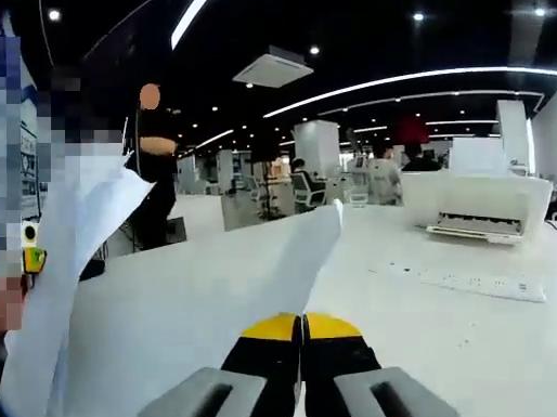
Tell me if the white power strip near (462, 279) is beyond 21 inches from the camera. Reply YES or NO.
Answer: NO
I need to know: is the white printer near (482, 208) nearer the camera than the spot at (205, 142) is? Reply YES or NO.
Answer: YES
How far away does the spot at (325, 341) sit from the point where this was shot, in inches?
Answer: 3.1 inches.
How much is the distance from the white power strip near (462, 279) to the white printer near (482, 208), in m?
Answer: Approximately 0.305 metres.
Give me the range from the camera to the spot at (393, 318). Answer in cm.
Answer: It's about 19.9 centimetres away.
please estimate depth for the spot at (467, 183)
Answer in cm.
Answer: 39.8 centimetres or so.
